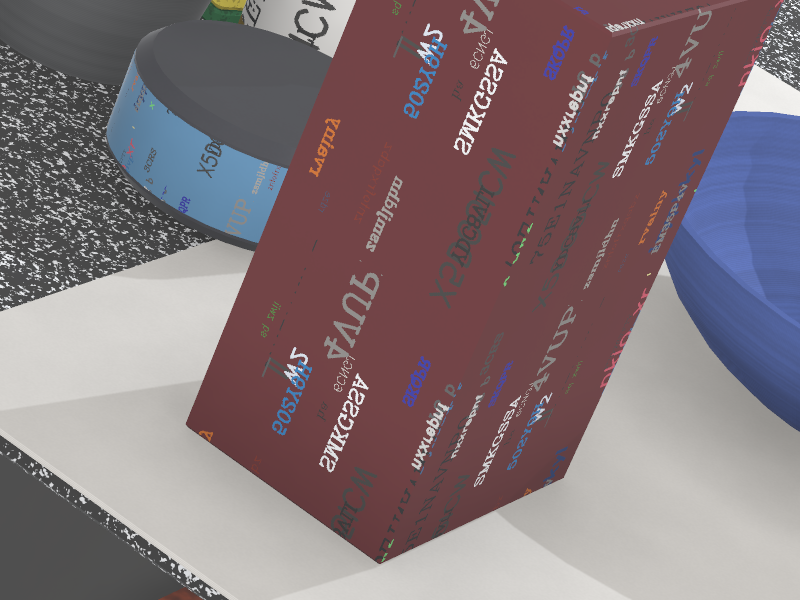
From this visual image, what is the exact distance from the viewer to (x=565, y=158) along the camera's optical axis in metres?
0.861

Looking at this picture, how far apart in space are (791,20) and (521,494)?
1.515 ft

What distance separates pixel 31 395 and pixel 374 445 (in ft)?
0.295

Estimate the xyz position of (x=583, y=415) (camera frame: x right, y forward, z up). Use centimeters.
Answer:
(4.9, 97.1, -3.1)

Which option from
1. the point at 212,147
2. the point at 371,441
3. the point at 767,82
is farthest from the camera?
the point at 767,82

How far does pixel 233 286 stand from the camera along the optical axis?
101.4 cm

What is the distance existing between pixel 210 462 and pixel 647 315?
0.217m

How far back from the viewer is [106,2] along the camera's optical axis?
1083mm

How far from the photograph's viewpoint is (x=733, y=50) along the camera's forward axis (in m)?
0.912

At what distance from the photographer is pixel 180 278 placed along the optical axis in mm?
1006

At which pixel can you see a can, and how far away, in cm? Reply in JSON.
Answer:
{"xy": [214, 122], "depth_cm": 102.1}

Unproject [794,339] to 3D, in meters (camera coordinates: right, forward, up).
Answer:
(0.110, 1.007, -0.011)

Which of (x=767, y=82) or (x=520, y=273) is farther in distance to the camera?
(x=767, y=82)

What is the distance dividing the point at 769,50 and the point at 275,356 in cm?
47.5

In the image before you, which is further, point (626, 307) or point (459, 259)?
point (626, 307)

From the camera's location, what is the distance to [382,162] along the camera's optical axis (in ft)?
2.905

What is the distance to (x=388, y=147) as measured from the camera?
884mm

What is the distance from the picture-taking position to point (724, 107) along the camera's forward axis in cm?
92.9
